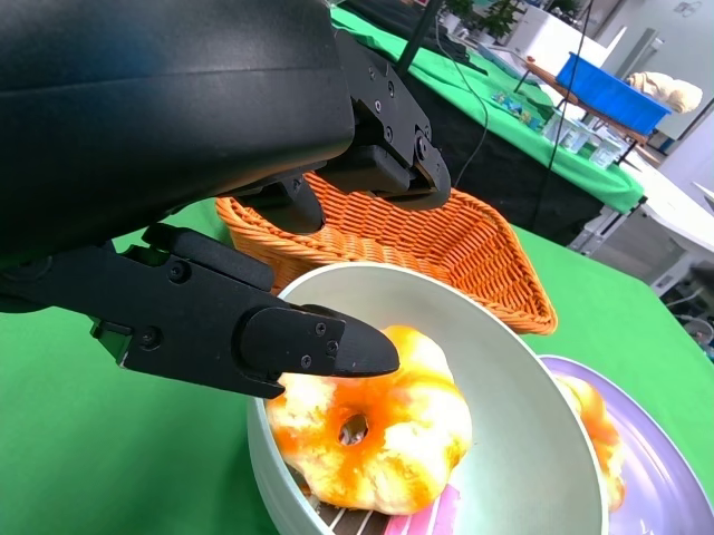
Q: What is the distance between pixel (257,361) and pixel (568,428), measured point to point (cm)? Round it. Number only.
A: 23
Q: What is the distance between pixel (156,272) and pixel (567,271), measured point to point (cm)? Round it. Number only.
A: 66
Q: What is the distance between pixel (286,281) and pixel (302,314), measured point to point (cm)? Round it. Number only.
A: 22
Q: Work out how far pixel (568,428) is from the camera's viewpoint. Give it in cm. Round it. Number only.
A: 26
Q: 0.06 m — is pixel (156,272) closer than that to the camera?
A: No
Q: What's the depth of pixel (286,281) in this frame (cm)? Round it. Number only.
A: 34
